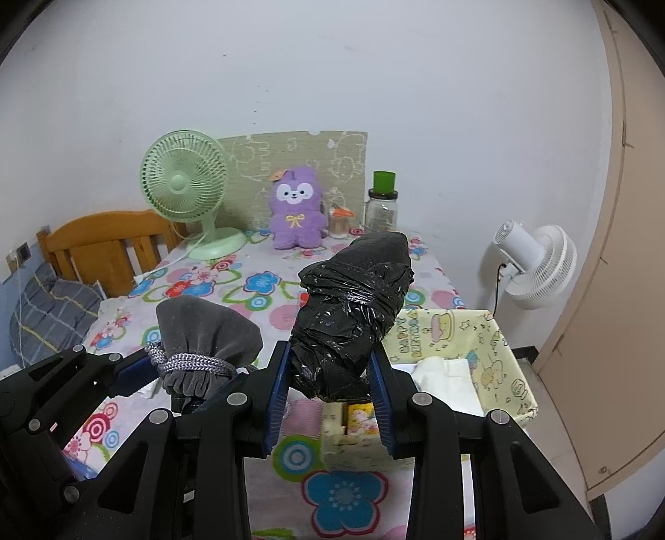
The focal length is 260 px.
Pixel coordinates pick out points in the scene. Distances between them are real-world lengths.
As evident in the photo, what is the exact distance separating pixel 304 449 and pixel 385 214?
522 mm

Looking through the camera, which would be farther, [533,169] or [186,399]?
[533,169]

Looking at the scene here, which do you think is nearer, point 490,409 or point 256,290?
point 490,409

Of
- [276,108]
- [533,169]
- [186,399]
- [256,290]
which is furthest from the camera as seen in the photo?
[533,169]

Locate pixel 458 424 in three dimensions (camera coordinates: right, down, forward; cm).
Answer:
(4.0, 4.7, 6.5)

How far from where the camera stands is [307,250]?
643mm

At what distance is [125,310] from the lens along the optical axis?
1.386 feet

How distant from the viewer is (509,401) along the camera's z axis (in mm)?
200

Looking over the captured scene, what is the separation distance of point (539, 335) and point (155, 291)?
1.625 metres

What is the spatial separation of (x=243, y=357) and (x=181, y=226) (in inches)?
30.33

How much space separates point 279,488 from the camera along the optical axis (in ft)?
0.632

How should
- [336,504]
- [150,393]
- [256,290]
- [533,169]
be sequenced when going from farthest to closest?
[533,169], [256,290], [150,393], [336,504]

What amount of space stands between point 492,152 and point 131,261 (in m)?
1.307

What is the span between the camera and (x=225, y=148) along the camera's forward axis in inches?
25.44

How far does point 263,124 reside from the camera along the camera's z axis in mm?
621

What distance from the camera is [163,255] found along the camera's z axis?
79.5 cm

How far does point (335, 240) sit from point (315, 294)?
574 mm

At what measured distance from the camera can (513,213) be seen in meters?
0.738

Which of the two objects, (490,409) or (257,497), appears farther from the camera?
(490,409)

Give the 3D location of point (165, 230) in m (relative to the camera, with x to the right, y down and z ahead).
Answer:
(-0.529, -0.132, 0.709)

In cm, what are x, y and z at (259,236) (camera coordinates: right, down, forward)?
(-20.7, -9.8, 72.5)

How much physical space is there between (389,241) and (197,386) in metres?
0.125

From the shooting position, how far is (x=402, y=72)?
54.7 centimetres
